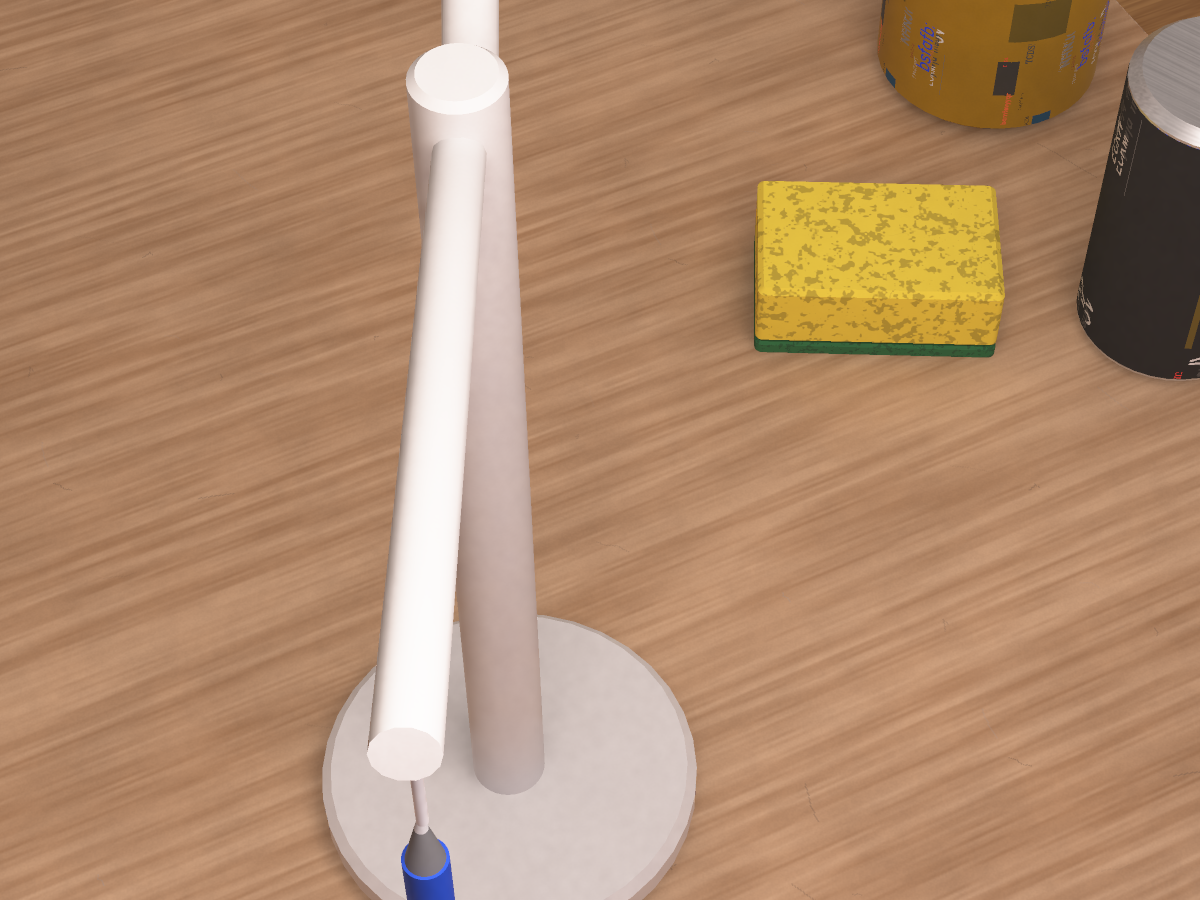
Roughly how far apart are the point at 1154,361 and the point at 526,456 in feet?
1.040

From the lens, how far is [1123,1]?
2098 millimetres

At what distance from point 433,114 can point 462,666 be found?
0.963 feet

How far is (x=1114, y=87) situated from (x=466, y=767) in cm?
40.6

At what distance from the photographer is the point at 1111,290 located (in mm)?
834

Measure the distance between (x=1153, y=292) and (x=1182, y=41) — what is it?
87 mm

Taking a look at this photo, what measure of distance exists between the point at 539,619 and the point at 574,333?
13.7cm

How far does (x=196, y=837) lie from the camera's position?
0.743m

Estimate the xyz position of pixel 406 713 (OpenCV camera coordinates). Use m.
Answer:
(-0.030, 0.041, 0.372)

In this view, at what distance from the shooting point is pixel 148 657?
78.5 centimetres

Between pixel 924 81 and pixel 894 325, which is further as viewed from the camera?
pixel 924 81

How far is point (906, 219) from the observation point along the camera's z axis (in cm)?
85.9

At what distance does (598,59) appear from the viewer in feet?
3.156

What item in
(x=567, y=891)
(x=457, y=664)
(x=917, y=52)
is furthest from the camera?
(x=917, y=52)

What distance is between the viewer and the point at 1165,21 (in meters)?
2.081

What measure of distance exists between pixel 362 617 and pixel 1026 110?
335mm

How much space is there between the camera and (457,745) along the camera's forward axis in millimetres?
747

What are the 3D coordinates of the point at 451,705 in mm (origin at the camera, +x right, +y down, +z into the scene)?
(-47, 82, 756)

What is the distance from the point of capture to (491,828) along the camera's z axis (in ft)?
2.391

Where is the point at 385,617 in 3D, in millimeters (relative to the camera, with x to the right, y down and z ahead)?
(-36, 28, 394)

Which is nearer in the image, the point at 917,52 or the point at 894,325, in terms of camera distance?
the point at 894,325

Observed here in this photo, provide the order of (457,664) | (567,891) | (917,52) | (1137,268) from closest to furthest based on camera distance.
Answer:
(567,891)
(457,664)
(1137,268)
(917,52)

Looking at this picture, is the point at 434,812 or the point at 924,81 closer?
the point at 434,812
